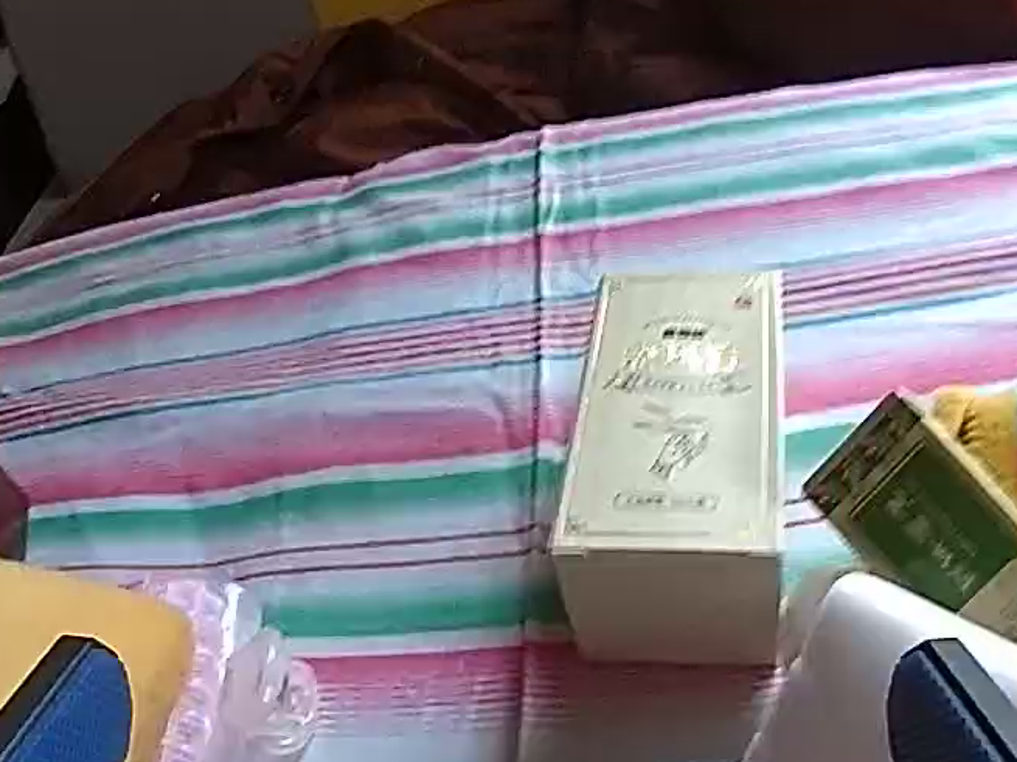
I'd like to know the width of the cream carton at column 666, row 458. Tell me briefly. Around 5.1 cm, I'd say.
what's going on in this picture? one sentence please a pale box with printing on top sits on a colourful striped cloth between two gripper fingers, with a green box and some other items partly in view around it.
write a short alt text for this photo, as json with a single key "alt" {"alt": "a pale printed box on a striped cloth, seen from a gripper camera, with a green box to the right"}
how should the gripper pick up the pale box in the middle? grip its two long sides gently
